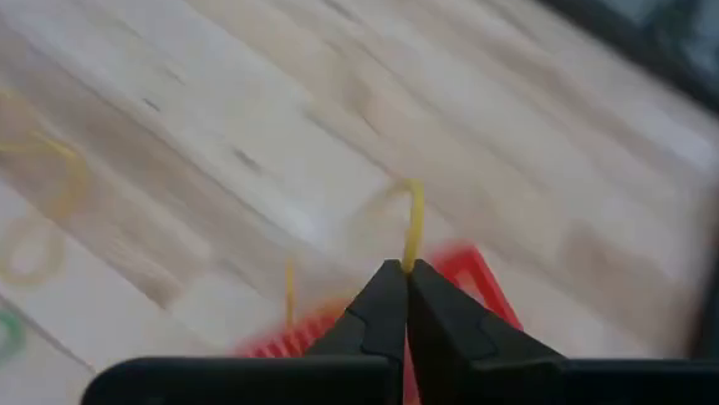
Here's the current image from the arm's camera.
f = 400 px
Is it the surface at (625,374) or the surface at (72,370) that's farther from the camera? surface at (72,370)
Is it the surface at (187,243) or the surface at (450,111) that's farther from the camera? surface at (450,111)
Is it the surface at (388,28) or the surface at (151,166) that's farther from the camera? surface at (388,28)
